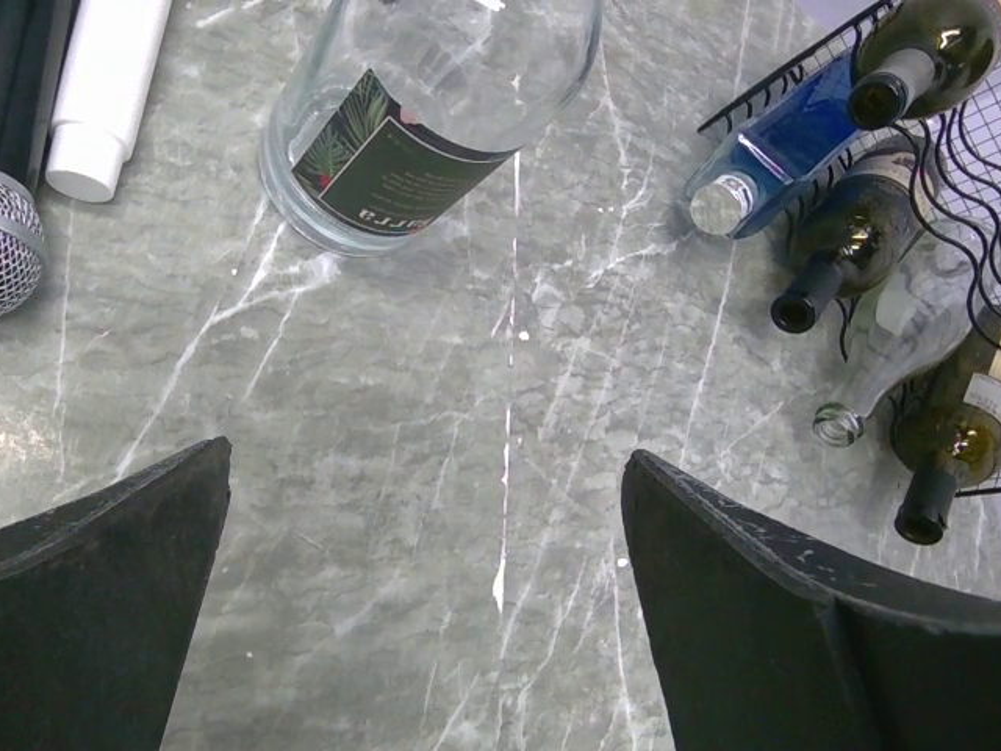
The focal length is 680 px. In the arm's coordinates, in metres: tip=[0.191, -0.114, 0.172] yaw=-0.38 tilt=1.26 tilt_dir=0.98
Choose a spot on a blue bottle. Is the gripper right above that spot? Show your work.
Blue bottle: at (768, 160)
Going straight down, the gripper lands at: (221, 519)
Error right in the image ≈ 0.299 m
Error up in the image ≈ 0.242 m
Image right, in the arm's axes = (cos(yaw), sin(yaw)) = (cos(-0.38), sin(-0.38)) = (0.929, -0.371)
Image up, in the arm's axes = (-sin(yaw), cos(yaw)) = (0.371, 0.929)
Move = error right * image right + error up * image up = 0.299 * (0.929, -0.371) + 0.242 * (0.371, 0.929) = (0.368, 0.114) m
New position = tip + move = (0.191, -0.114) + (0.368, 0.114) = (0.559, 0.000) m
Distance to move = sqrt(0.368^2 + 0.114^2) = 0.385 m
Lined up (within 0.02 m)? 0.385 >= 0.02, so no
